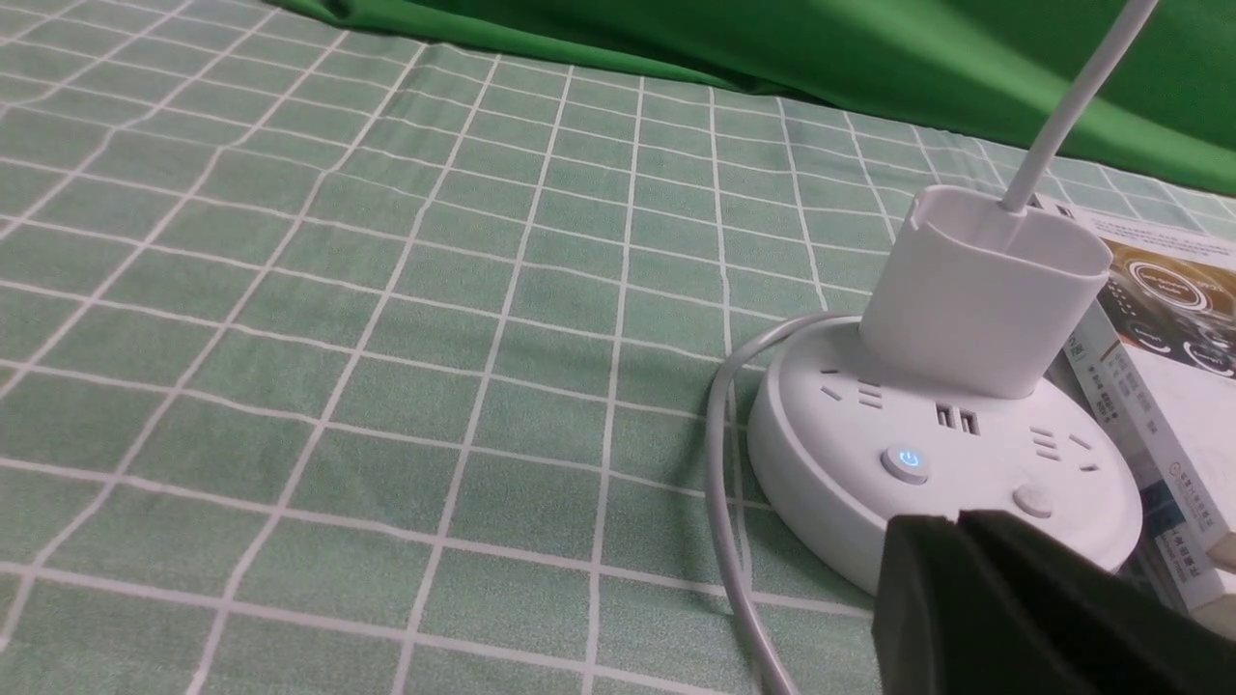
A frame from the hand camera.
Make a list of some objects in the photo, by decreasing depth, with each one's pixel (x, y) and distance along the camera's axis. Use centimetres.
white box: [1153, 358], 35.1 cm
white round power strip: [844, 442], 28.9 cm

